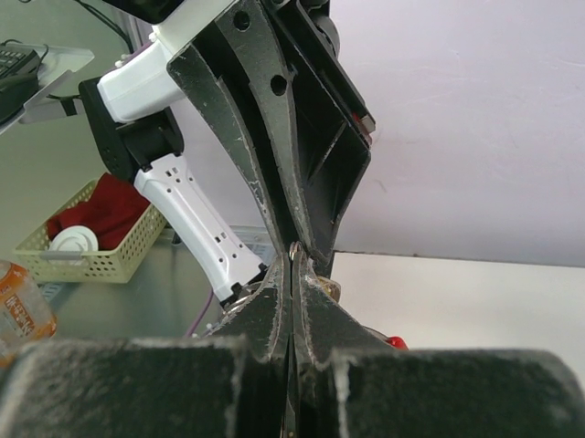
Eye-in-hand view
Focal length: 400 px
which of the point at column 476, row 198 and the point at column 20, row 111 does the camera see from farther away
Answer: Of the point at column 476, row 198 and the point at column 20, row 111, the camera is farther from the point at column 476, row 198.
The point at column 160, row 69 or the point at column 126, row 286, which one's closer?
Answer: Looking at the point at column 126, row 286 and the point at column 160, row 69, what sits nearer the lens is the point at column 160, row 69.
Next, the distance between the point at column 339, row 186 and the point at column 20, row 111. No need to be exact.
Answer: The Euclidean distance from the point at column 339, row 186 to the point at column 20, row 111 measures 50cm.
